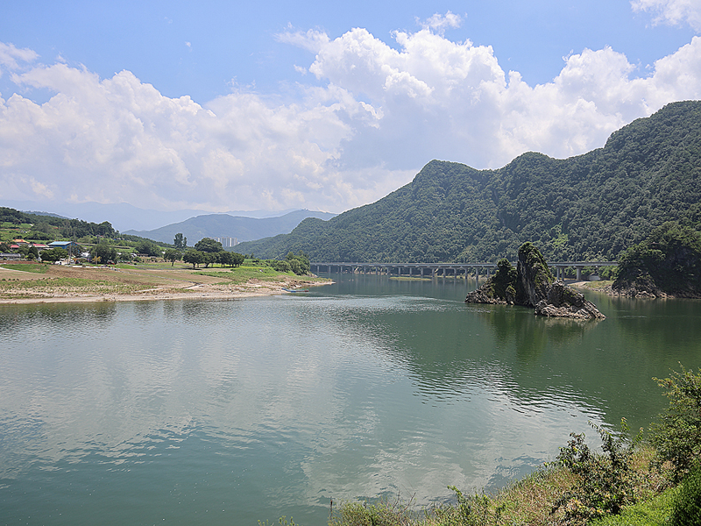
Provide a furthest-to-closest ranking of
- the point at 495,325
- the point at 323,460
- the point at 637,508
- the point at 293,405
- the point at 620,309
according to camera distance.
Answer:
the point at 620,309, the point at 495,325, the point at 293,405, the point at 323,460, the point at 637,508

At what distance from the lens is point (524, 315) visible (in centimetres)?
6453

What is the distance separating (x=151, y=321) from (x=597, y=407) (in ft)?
159

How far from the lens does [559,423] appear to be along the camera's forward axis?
21.2 m

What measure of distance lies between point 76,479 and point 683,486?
17.9m

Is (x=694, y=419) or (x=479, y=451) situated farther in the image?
(x=479, y=451)

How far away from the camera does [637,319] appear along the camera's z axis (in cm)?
5977

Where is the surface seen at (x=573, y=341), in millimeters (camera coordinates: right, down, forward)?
(23065, 8174, 43630)

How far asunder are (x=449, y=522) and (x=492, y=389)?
17.5 m

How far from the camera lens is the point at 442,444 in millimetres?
18420

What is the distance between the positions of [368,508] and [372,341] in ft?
100

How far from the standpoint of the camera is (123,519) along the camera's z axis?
1270 cm

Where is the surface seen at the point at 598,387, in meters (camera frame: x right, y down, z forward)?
(16.11, 8.11, 27.46)

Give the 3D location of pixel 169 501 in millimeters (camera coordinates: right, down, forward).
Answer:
(-5919, 7834, 13718)

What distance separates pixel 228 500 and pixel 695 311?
263 feet

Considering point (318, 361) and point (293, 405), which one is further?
point (318, 361)

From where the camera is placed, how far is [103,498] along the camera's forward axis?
13.7m

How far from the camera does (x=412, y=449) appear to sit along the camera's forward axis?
17.9m

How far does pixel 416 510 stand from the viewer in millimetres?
13361

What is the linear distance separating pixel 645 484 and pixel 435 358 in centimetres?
2364

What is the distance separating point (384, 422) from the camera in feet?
68.9

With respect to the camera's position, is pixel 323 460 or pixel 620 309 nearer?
pixel 323 460

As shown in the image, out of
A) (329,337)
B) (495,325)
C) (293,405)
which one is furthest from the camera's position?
(495,325)
